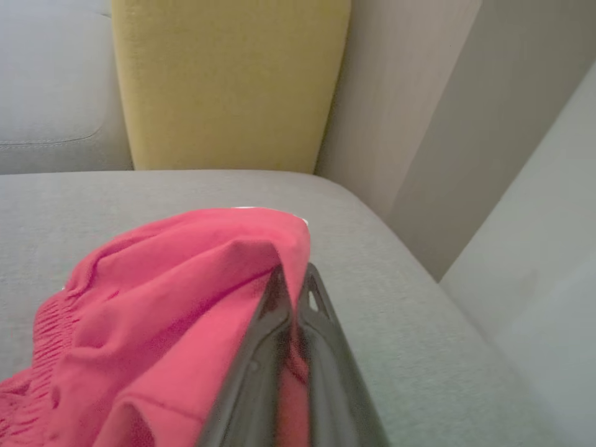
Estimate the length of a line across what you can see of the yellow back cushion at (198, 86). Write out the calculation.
Physical size ≈ 30.2 cm
Edges: (119, 86), (336, 86)
Size in the image = 336 - 119 = 217 px
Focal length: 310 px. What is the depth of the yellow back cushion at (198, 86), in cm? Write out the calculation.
Depth = focal length × physical size / size in the image = 310 × 30.2 / 217 = 43.1 cm
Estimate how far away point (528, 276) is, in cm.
44.3
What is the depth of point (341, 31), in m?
0.399
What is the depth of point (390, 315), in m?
0.237
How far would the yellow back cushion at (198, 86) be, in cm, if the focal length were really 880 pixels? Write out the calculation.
Depth = focal length × physical size / size in the image = 880 × 30.2 / 217 = 122.5 cm
